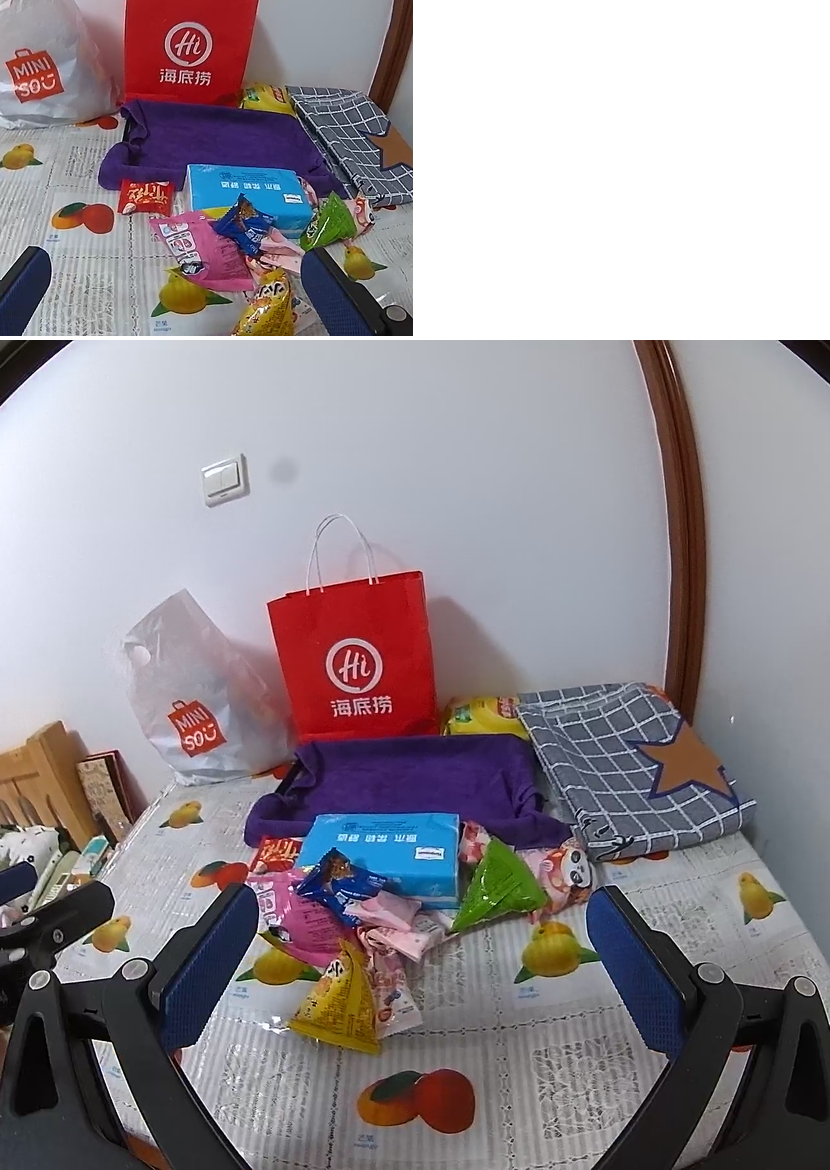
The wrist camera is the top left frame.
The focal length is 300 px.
measured distance the yellow bag at column 265, row 98 to the surface at column 176, row 330	50.5 cm.
the yellow bag at column 265, row 98 vs the purple cloth at column 217, row 142 farther	The yellow bag.
closer to viewer the surface at column 348, row 31 vs the surface at column 381, row 206	The surface at column 381, row 206.
